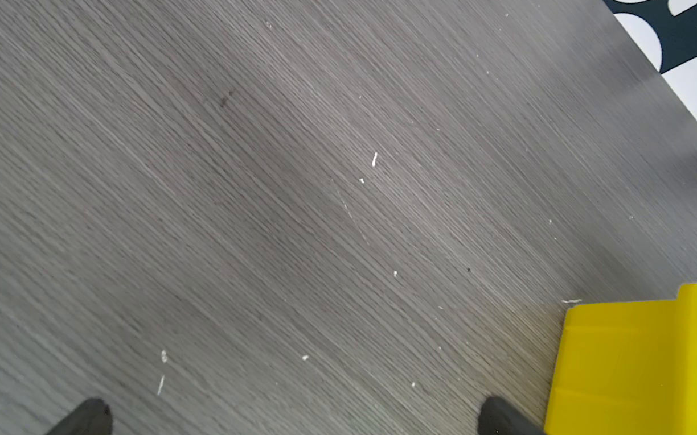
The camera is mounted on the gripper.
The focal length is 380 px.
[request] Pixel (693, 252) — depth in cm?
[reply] 45.1 centimeters.
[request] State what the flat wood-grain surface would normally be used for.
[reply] Placing or working on things
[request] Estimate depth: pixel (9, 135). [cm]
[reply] Roughly 14.1 centimeters from the viewpoint.
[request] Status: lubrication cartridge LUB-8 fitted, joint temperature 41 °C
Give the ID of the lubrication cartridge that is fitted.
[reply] LUB-8
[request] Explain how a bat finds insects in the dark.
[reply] Most insect-eating bats make high-pitched calls and listen for the echoes that bounce back.
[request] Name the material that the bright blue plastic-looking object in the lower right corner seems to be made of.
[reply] It's yellow, not blue; it looks like plastic
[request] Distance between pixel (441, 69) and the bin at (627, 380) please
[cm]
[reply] Roughly 21.8 centimeters in a straight line.
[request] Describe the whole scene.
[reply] A grey wood-grain surface fills most of the view, dotted with small pale flecks and a few dark marks. Part of a bright yellow plastic object is at the lower right, and a dark green and white pattern shows in the top right corner. Two blurry dark tips, probably the gripper's, poke in at the bottom edge.
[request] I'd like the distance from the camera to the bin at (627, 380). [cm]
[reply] Estimated at 25.1 centimeters.
